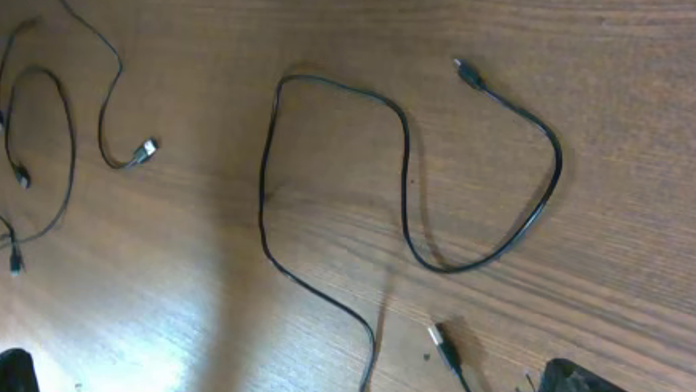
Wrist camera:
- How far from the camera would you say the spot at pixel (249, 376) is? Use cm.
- 43 cm
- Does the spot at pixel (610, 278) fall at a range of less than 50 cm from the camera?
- Yes
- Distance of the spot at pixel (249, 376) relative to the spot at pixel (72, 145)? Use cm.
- 37 cm
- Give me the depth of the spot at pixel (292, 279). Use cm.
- 41 cm
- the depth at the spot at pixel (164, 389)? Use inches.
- 19 in
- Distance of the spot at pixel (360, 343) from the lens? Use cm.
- 37 cm
